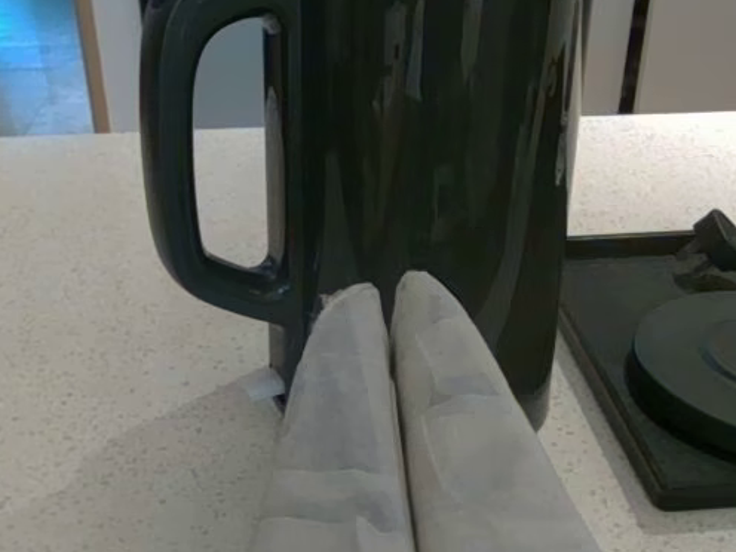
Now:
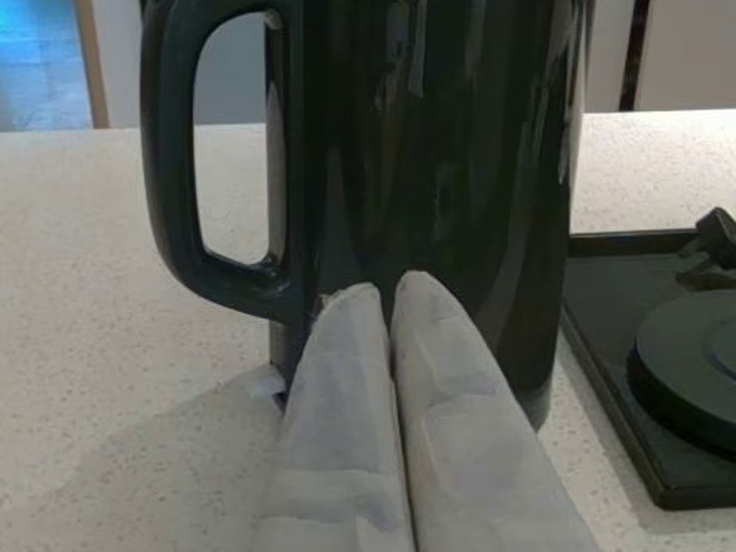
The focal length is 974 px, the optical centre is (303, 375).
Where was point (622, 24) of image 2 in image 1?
[621, 27]
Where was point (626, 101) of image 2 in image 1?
[626, 104]
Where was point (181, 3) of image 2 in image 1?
[180, 8]
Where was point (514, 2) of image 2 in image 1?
[510, 6]
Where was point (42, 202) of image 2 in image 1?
[43, 206]
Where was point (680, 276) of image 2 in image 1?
[678, 278]
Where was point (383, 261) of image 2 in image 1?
[382, 263]
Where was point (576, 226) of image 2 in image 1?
[574, 228]
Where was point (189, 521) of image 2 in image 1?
[189, 523]
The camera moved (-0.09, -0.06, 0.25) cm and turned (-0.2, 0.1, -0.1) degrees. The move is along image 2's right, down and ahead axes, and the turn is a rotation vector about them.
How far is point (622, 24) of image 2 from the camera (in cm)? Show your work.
Same point in image 1: (621, 27)
Lens distortion: small
Corrected for the turn = (621, 27) rotated by (0.2, -0.1, 0.1) degrees = (620, 24)
Disparity in x = 620 - 622 = -2 px, too small to triangulate
Estimated depth ≈ 208.6 cm
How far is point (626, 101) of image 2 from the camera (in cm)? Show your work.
Same point in image 1: (626, 104)
Lens distortion: small
Corrected for the turn = (626, 104) rotated by (0.2, -0.1, 0.1) degrees = (625, 101)
Disparity in x = 625 - 626 = -1 px, too small to triangulate
Estimated depth ≈ 218.6 cm
